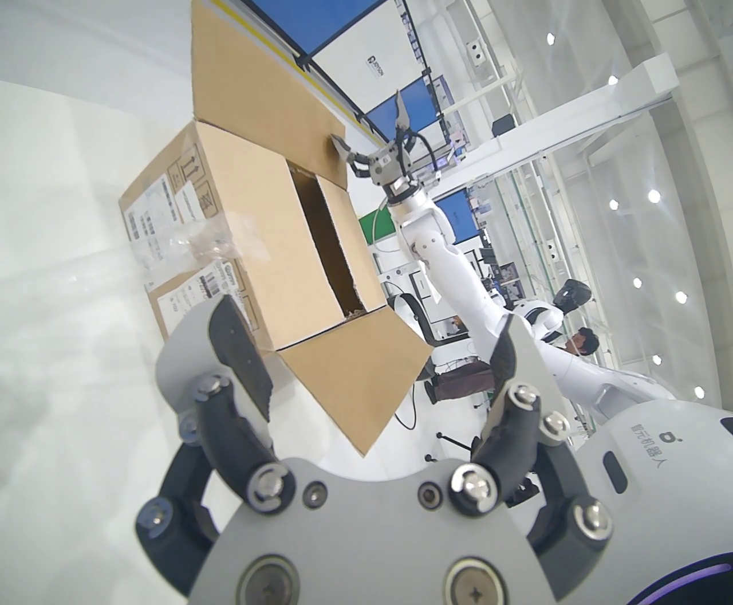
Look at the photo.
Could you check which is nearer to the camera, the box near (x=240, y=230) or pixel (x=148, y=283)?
the box near (x=240, y=230)
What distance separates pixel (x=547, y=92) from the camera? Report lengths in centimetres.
453.5 centimetres
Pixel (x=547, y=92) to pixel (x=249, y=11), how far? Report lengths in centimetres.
499.6 centimetres
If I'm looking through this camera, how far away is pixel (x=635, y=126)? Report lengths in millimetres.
3788 millimetres
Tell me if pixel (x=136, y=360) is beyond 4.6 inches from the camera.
yes
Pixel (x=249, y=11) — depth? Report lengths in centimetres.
190.3 centimetres
